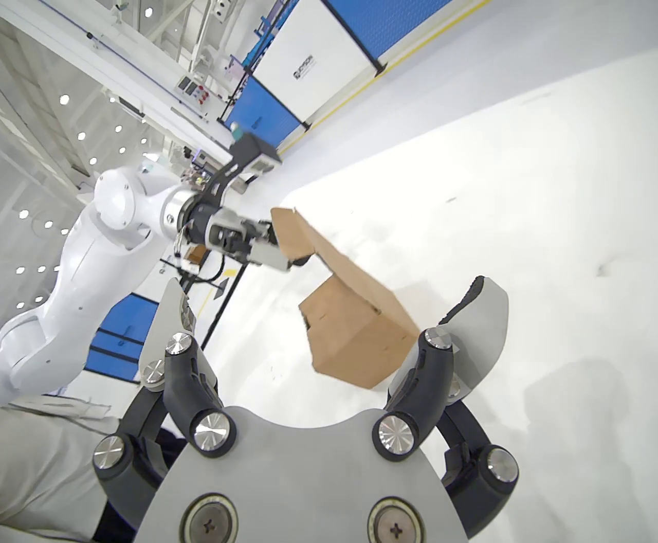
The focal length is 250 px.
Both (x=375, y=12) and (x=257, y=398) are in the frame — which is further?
(x=375, y=12)

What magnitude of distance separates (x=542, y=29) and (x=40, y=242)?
7666 mm

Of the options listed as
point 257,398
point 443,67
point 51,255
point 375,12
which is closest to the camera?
point 257,398

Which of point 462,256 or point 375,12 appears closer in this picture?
point 462,256

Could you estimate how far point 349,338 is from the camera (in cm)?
19.7

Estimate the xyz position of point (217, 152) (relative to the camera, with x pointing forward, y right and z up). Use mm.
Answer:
(3980, -1480, 1796)

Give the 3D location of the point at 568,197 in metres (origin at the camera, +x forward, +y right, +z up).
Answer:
(0.189, 0.218, 0.058)

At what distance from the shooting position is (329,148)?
2580 mm

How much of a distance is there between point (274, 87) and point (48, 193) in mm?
4971

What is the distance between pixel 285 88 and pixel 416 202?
341.9 centimetres

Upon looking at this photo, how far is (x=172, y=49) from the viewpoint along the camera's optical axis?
4.444 meters

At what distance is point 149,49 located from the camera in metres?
3.167

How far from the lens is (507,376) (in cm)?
17.2

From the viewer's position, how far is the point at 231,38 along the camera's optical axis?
415.6 centimetres

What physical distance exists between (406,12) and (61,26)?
3658 mm

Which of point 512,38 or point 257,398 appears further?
point 512,38

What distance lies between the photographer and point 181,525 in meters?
0.046

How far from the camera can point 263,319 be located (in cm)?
51.0

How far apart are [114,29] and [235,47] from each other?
202.8 centimetres

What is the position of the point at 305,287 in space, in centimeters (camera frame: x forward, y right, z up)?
(44.6, -1.1, -3.9)

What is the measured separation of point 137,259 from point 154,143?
20.111 ft

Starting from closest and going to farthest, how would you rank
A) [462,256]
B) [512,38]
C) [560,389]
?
[560,389] < [462,256] < [512,38]

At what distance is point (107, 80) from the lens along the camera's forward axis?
10.158ft
